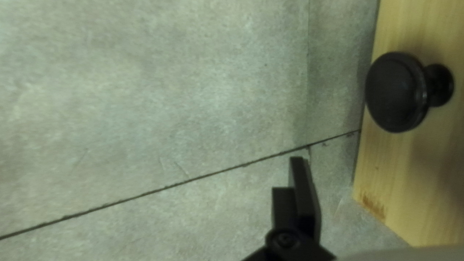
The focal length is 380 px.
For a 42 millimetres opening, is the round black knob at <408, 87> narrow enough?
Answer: Yes
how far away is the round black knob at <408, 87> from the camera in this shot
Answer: 5.2 inches
